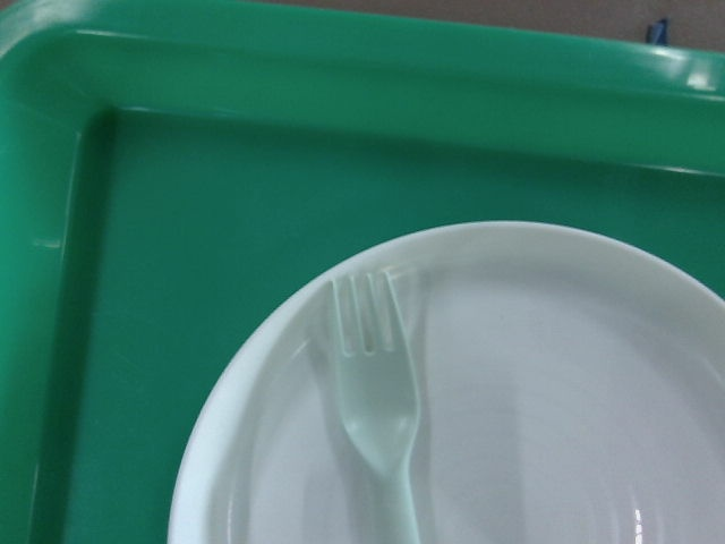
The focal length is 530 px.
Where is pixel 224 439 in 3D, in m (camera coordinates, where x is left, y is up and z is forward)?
(0.041, -0.049, 0.156)

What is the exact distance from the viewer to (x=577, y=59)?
0.13 m

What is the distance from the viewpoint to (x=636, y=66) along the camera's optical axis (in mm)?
131

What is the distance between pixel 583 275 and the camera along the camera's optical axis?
15.5cm

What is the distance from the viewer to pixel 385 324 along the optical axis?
157mm

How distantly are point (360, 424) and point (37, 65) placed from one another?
0.14 m

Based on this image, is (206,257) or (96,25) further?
(206,257)

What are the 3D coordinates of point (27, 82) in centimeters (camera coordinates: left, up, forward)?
(9.3, 5.4, 14.6)

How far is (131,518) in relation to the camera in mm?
162

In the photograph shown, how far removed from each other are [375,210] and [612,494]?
11.1cm

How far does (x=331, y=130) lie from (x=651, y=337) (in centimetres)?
11.5

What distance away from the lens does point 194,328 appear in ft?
0.54

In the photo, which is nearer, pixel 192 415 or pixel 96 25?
pixel 96 25

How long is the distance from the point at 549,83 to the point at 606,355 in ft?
0.27

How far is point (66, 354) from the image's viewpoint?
0.16m

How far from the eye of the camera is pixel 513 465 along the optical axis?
15.7cm

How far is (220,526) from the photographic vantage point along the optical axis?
15.6 centimetres

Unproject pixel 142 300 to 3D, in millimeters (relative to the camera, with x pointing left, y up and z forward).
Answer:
(69, -8, 164)

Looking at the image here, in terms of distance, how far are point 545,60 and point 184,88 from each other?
0.332 feet

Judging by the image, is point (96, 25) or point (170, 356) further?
point (170, 356)

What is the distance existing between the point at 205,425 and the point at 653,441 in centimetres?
13.2
